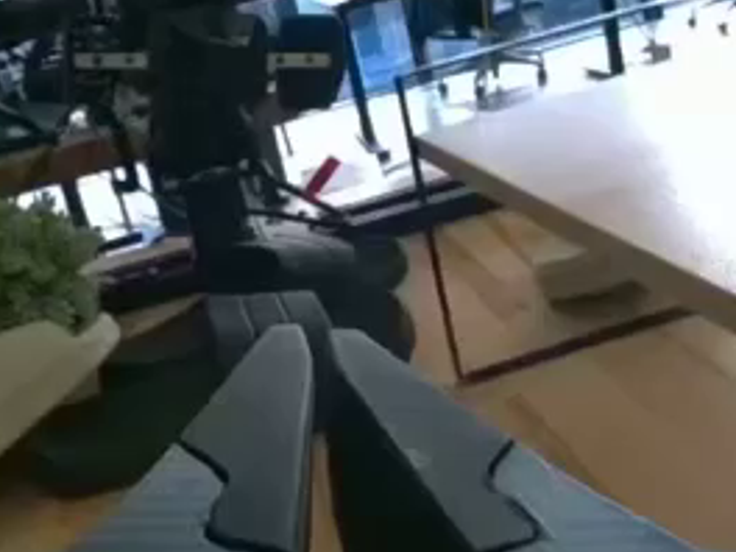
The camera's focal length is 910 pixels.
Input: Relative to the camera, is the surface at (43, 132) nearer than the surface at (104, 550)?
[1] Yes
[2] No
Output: 2
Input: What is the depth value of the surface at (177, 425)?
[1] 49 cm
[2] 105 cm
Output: 1
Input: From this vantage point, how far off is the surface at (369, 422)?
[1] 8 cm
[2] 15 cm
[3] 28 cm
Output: 1
